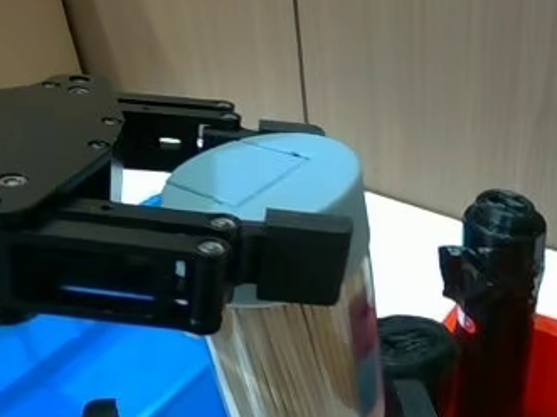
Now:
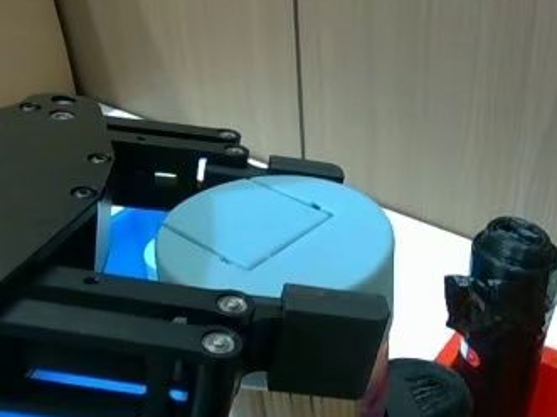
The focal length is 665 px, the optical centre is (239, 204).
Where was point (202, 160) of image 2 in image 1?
[201, 126]
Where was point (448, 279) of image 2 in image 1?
[442, 250]
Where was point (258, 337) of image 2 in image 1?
[246, 251]
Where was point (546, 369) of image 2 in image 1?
[540, 335]
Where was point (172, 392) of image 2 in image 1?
[176, 300]
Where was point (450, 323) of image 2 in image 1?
[446, 292]
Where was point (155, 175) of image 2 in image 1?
[160, 141]
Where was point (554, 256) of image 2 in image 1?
[539, 223]
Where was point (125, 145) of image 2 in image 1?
[133, 114]
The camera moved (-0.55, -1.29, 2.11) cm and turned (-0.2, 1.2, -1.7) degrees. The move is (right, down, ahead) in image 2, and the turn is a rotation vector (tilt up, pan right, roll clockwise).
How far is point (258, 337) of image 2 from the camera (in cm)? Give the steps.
In image 1: (246, 251)
Lens distortion: small
Corrected for the turn = (246, 251) rotated by (0.2, -1.2, 1.7) degrees = (231, 249)
Disparity in y = 249 - 337 = -88 px
Pixels from centre = 249 - 204 = 45 px
Depth = (focal length · move down - pixels from centre · move ahead) / disparity = (665 · (-1.29) - 45 · 2.11) / (-88) = (-857.85 - 94.95) / (-88) = -952.8 / (-88) = 10.8 cm
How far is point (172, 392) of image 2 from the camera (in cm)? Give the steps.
In image 1: (176, 300)
Lens distortion: small
Corrected for the turn = (176, 300) rotated by (0.2, -1.2, 1.7) degrees = (159, 296)
Disparity in y = 296 - 392 = -96 px
Pixels from centre = 296 - 204 = 92 px
Depth = (focal length · move down - pixels from centre · move ahead) / disparity = (665 · (-1.29) - 92 · 2.11) / (-96) = (-857.85 - 194.12) / (-96) = -1051.97 / (-96) = 11.0 cm
